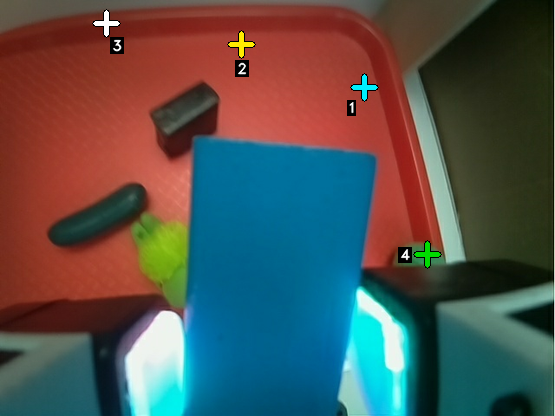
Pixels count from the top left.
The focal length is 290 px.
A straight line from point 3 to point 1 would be 0.249 m long.
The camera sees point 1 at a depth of 0.285 m.
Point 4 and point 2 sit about 0.256 m from each other.
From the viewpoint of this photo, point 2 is 0.268 m away.
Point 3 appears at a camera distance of 0.235 m.
